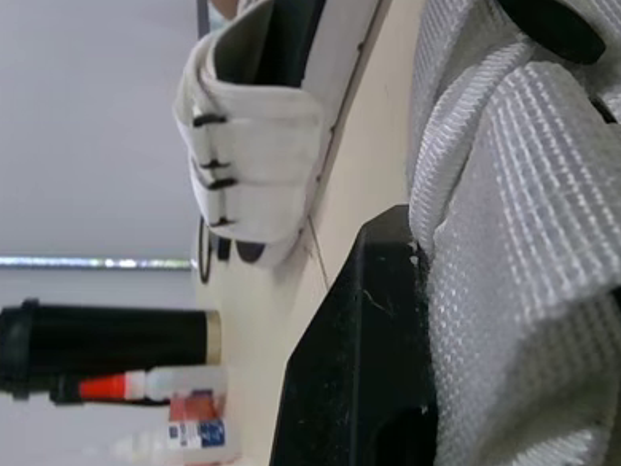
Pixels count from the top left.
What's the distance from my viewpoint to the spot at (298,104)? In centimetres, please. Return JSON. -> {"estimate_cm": 29.9}
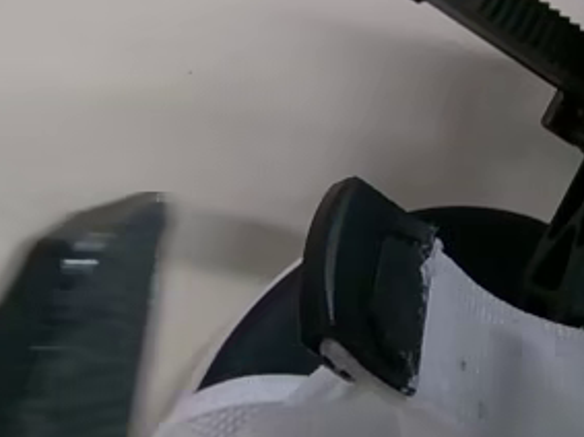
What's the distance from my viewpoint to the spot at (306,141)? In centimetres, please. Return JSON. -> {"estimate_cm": 19.7}
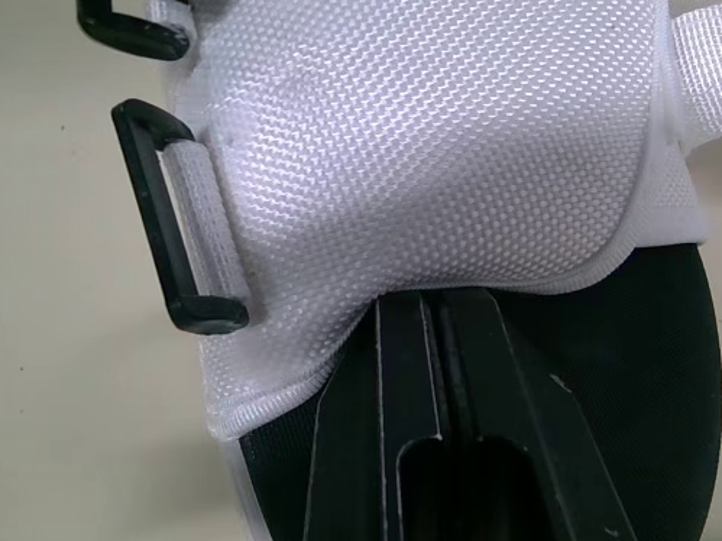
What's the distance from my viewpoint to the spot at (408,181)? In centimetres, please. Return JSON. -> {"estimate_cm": 7.8}
